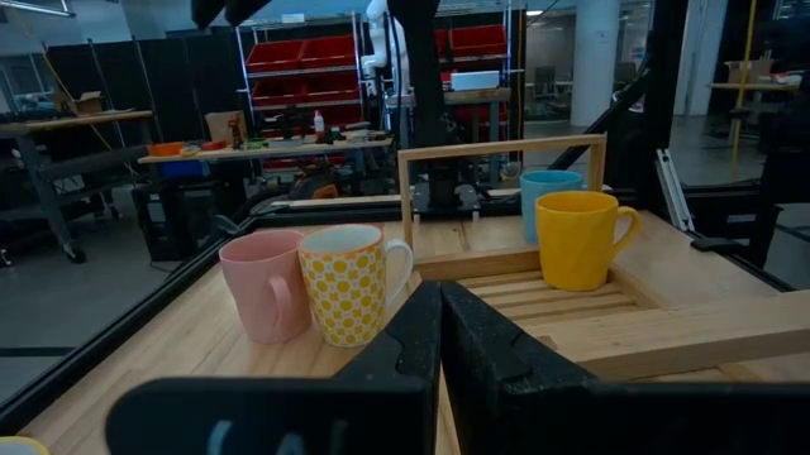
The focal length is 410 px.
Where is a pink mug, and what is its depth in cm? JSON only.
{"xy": [263, 285], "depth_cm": 39.4}
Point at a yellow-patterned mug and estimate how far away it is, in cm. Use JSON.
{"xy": [348, 285], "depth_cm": 37.8}
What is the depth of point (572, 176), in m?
0.587
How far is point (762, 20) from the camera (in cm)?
461.5
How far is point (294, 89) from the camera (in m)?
4.713
